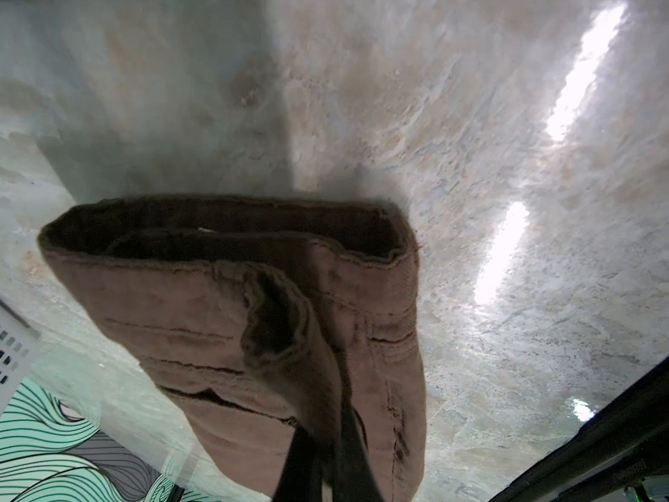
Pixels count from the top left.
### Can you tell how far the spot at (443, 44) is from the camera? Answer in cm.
8 centimeters or so.

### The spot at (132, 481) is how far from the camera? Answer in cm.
Somewhere near 75 centimeters.

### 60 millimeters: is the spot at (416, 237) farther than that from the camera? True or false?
True

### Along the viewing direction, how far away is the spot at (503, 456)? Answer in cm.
Its depth is about 24 centimeters.

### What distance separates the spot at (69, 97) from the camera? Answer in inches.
Close to 5 inches.

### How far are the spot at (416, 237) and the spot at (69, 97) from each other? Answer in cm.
16 centimeters or so.

